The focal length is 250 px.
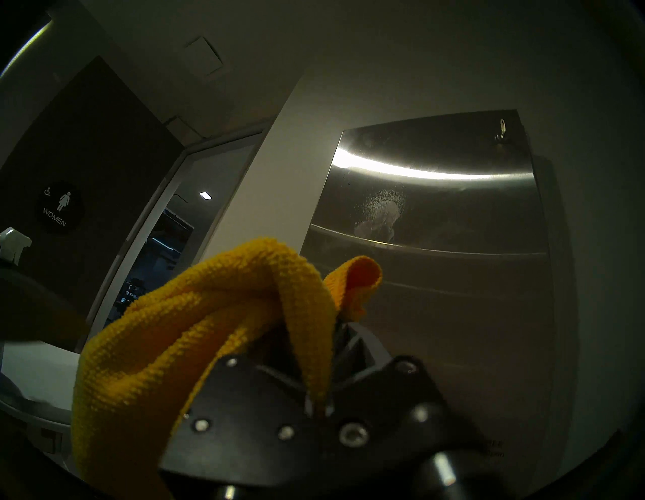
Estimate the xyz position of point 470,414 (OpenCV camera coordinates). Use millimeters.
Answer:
(133, 146, 186)

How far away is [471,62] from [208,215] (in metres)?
3.68

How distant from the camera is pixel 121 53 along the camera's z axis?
136.2 cm

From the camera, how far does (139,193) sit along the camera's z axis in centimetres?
154.0

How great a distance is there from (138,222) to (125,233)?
120mm

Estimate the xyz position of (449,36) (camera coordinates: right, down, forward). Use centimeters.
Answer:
(38.8, -62.6, 59.4)

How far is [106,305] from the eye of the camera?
140.6 centimetres

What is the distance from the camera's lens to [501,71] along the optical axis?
17.37 inches

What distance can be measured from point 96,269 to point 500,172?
193.4 centimetres

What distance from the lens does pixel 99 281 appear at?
53.09 inches

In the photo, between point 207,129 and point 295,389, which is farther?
point 207,129

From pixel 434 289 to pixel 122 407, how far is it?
0.878 feet

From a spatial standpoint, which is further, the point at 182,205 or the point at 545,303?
the point at 182,205

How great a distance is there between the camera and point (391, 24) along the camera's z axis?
793 millimetres

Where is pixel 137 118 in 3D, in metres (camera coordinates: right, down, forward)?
(-1.209, -0.866, 1.425)

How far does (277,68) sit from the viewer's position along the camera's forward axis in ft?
4.54

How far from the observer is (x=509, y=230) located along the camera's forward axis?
9.76 inches

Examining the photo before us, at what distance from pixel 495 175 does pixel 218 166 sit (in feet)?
8.81

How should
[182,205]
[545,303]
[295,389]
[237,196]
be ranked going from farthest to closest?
[182,205]
[237,196]
[545,303]
[295,389]

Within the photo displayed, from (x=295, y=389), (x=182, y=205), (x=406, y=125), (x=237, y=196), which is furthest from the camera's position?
(x=182, y=205)

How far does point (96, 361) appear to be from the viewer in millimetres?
65

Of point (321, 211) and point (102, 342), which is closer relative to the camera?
point (102, 342)

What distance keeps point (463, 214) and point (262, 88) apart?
1.69 metres
